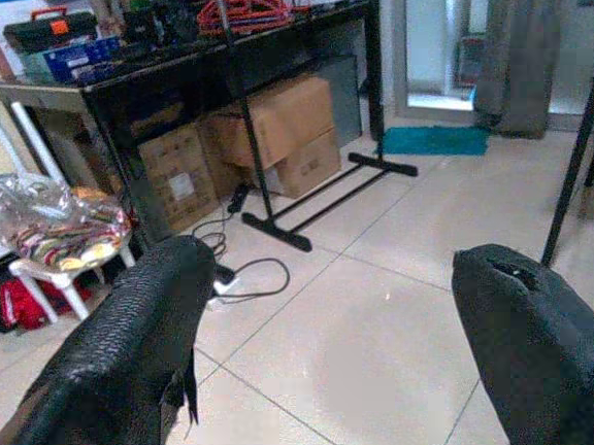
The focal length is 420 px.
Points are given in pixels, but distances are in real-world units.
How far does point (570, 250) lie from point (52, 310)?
1546 millimetres

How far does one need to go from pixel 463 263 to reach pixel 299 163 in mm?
1543

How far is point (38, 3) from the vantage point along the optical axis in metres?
1.316

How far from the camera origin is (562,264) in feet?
3.854

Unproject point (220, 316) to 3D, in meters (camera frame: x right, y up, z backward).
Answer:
(-0.219, -0.271, -1.208)

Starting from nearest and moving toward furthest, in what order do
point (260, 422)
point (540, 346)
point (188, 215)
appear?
point (540, 346) → point (260, 422) → point (188, 215)

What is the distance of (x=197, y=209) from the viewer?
163.7 centimetres

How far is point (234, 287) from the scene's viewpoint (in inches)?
50.75

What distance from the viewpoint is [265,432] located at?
0.906m

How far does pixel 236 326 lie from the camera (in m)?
1.168

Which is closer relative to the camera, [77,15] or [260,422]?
[260,422]

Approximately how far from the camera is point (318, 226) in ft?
4.943

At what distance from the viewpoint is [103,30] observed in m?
1.460

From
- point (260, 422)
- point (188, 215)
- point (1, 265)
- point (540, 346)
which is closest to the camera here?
point (540, 346)

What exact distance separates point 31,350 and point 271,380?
29.07 inches

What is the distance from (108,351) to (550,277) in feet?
0.243

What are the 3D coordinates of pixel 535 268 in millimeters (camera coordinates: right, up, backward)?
(44, -8, -77)

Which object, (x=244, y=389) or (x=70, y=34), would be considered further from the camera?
(x=70, y=34)

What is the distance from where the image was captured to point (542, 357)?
67 mm

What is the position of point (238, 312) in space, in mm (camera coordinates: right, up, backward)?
(-166, -259, -1208)

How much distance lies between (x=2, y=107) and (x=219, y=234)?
83.2 cm

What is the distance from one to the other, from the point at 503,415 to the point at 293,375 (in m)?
0.991

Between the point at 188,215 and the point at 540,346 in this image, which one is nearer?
the point at 540,346
